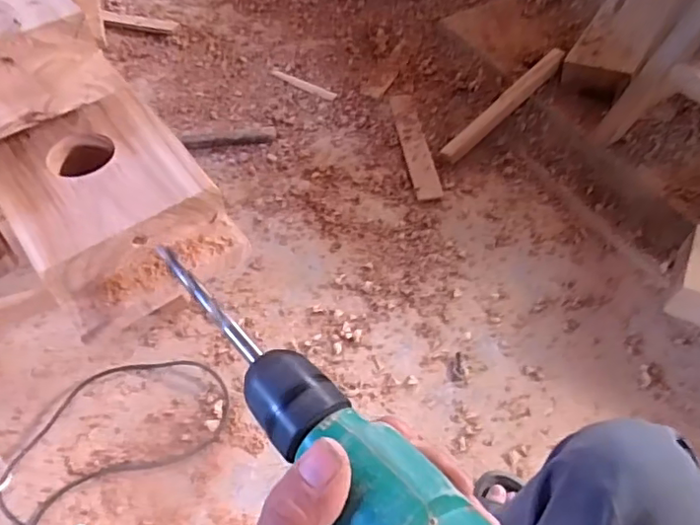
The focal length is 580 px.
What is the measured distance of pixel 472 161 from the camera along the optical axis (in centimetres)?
133.4

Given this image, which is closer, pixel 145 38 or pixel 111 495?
pixel 111 495

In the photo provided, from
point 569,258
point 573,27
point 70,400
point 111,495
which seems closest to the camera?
point 111,495

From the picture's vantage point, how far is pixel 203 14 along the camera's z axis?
5.543 feet

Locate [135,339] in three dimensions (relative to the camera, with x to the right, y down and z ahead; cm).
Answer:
(-38.3, 13.8, 103.6)

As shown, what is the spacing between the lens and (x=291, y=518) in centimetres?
22.4

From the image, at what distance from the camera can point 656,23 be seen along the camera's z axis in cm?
132.6

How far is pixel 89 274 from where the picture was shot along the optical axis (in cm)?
35.8

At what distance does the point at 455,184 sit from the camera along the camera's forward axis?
127.5cm

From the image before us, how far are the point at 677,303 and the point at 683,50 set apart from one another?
0.44 meters

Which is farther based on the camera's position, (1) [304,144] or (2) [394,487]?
(1) [304,144]

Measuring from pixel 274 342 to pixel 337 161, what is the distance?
46.7 centimetres

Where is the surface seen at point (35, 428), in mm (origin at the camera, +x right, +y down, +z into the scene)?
(-515, 272, 949)

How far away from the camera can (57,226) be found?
357mm

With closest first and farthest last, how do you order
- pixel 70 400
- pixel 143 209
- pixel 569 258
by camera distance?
pixel 143 209, pixel 70 400, pixel 569 258

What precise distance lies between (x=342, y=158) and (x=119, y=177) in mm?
975

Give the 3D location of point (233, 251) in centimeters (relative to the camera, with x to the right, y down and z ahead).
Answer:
(-7.8, -0.8, 38.5)

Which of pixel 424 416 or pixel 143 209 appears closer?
pixel 143 209

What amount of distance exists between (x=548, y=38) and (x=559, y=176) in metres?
0.42

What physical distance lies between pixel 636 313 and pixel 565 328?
0.446 feet

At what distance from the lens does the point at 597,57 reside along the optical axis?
4.180ft

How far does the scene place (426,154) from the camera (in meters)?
1.31

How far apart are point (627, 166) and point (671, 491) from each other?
3.063 ft
